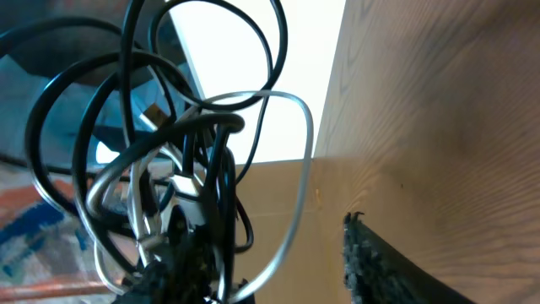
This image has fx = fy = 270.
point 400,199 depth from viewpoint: 15.5 in
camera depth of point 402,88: 14.3 in
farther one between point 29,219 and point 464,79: point 29,219
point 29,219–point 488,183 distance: 55.9 in
